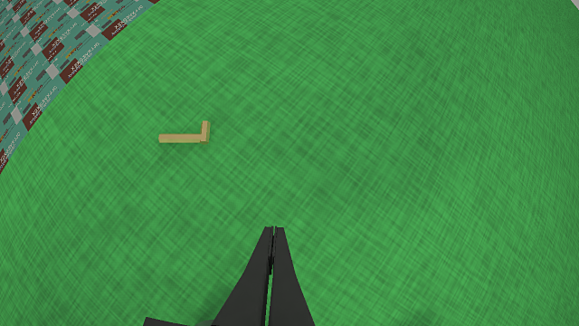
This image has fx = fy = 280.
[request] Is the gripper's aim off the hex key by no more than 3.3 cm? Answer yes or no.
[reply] no
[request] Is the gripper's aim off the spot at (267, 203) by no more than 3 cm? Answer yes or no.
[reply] yes
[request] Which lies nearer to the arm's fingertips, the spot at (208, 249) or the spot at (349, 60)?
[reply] the spot at (208, 249)
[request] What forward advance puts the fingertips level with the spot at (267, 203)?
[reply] ~5 cm
